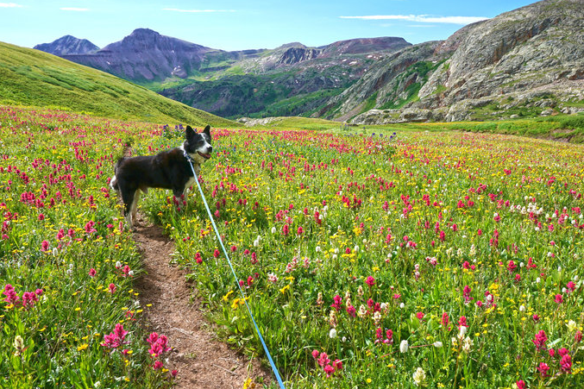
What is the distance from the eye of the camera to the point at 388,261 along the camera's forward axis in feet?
16.4

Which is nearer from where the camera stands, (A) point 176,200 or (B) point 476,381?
(B) point 476,381

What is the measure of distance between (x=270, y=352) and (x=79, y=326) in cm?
224

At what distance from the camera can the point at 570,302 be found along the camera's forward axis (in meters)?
4.00

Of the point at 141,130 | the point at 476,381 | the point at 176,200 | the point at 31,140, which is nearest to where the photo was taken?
the point at 476,381

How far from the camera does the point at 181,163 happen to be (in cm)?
805

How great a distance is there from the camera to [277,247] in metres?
5.88

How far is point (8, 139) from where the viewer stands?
13.9m

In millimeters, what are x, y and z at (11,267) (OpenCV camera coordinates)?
(-3900, 1015, 4660)

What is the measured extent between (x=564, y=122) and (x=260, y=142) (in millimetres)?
58870

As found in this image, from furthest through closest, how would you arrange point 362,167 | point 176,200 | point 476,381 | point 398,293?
point 362,167 → point 176,200 → point 398,293 → point 476,381

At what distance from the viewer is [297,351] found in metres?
3.86

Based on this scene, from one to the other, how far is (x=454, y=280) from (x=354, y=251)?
4.91 ft

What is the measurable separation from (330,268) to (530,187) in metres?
7.57

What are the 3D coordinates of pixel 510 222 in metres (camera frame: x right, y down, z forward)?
(4.72, 0.59, 6.61)

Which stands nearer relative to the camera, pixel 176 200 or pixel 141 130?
pixel 176 200

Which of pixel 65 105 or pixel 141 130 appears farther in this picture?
pixel 65 105

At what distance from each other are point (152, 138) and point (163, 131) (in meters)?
4.01

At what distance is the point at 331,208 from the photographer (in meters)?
7.46

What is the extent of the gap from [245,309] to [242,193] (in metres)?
4.43

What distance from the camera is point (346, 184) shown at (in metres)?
9.41

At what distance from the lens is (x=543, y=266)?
15.6ft

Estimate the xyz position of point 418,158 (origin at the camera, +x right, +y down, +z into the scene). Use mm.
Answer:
(5468, -1565, 13271)
